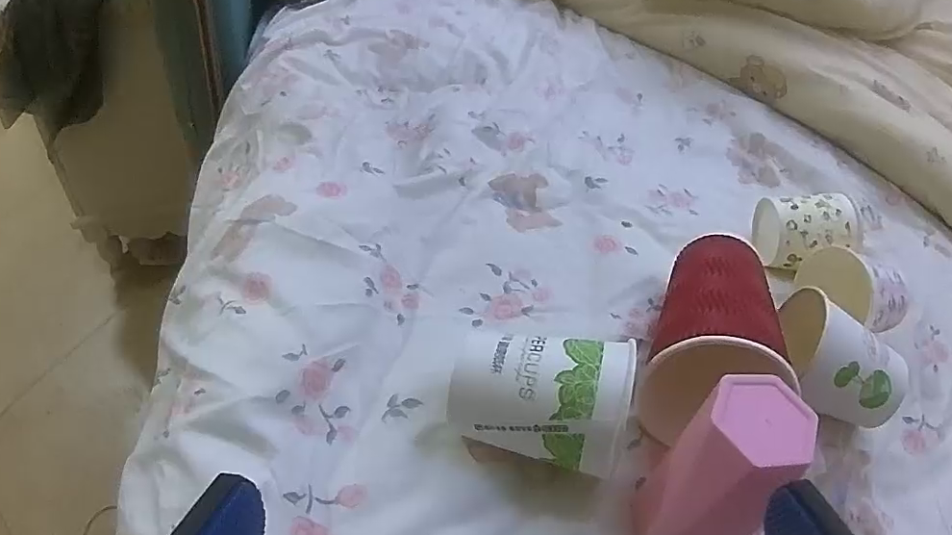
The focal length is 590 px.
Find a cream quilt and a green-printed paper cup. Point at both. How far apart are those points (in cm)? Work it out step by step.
Cream quilt: at (933, 83), depth ≈ 58.5 cm
Green-printed paper cup: at (554, 400), depth ≈ 26.1 cm
Offset in the image plane ≈ 62.6 cm
Depth offset = 58.5 − 26.1 = 32.4 cm
Distance = √(offset in the image plane² + depth offset²) = √(62.6² + 32.4²) = 70.5 cm
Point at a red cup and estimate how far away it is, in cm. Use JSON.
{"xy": [719, 326], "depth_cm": 27.8}
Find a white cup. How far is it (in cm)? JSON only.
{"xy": [874, 292], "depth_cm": 32.9}
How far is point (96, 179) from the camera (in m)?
0.776
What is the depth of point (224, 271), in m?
0.331
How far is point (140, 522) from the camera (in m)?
0.231
